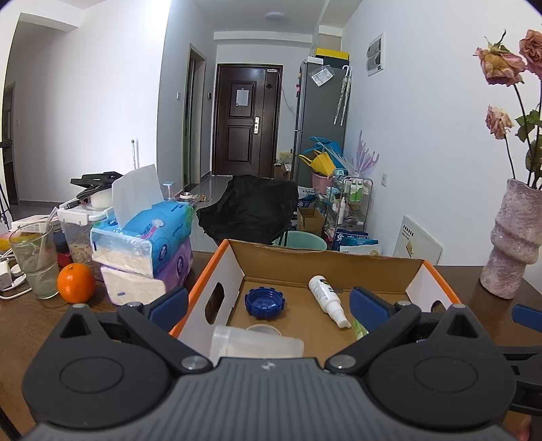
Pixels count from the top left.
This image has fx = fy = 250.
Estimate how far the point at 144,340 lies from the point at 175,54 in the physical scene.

~3119 millimeters

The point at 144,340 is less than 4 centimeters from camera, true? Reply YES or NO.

NO

